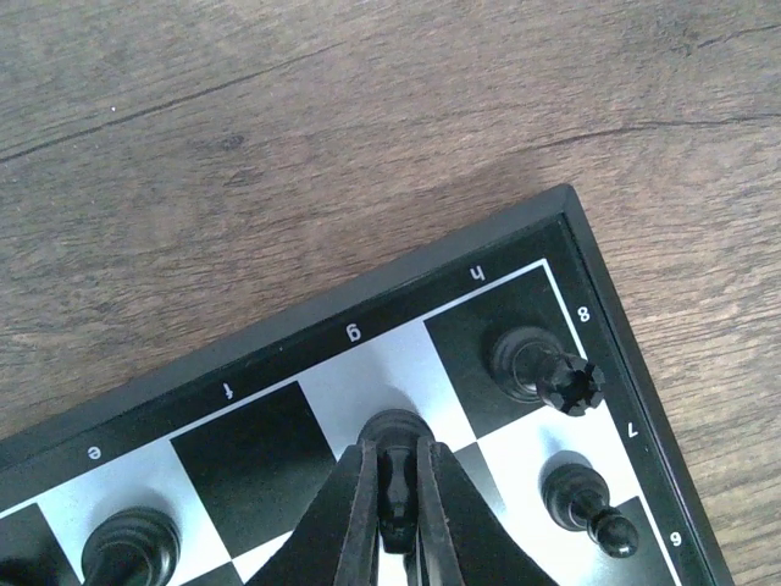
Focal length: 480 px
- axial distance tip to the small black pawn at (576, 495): 0.009 m
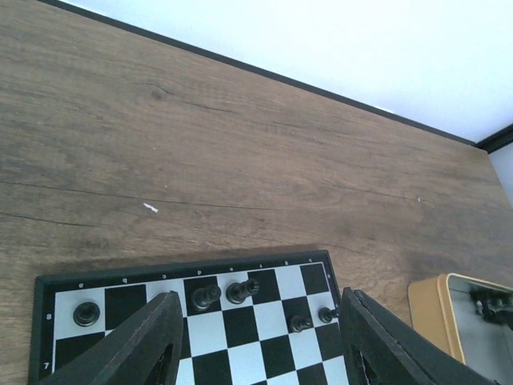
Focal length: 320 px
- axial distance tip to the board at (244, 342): 0.125 m
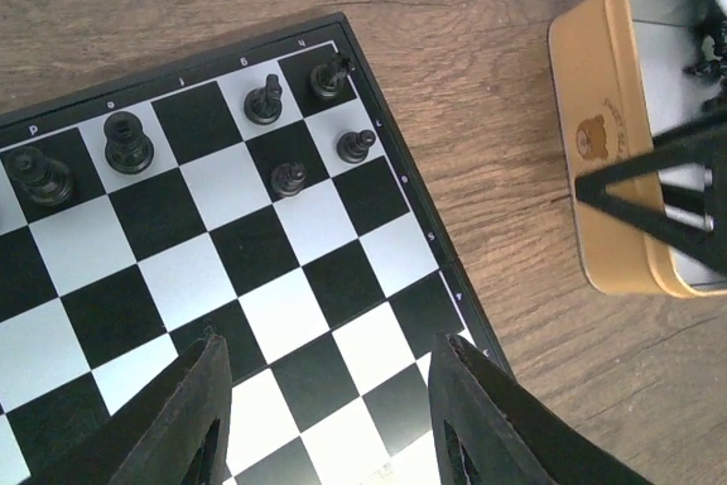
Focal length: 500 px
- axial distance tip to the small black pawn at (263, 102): 0.142 m
